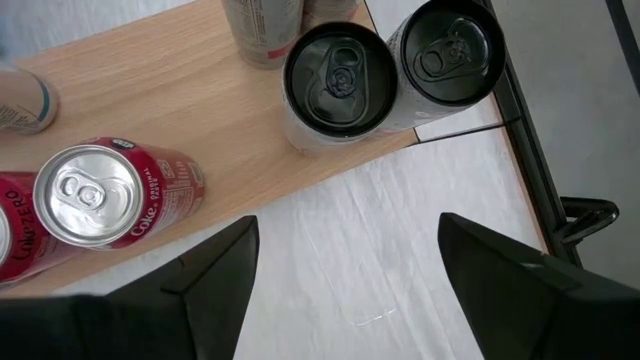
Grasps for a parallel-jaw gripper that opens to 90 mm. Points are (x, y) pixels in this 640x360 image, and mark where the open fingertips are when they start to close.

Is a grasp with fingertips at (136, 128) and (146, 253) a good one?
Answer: Yes

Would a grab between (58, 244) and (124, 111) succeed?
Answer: Yes

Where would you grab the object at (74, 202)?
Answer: [[121, 121], [130, 262]]

